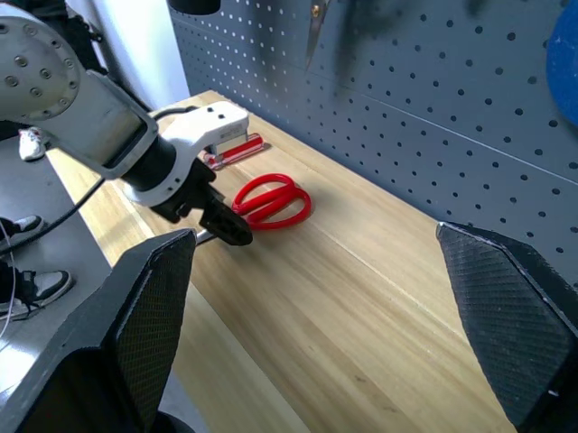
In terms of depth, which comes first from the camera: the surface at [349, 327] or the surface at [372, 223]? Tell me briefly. Going with the surface at [349, 327].
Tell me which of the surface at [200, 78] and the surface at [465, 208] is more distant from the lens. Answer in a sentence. The surface at [200, 78], it's more distant.
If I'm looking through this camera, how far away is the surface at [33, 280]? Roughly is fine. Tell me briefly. 111 cm from the camera.
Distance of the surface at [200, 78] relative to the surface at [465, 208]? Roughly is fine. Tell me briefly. Just about 56 cm.
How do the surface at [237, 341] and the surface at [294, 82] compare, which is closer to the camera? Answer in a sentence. It looks like the surface at [237, 341] is nearer.
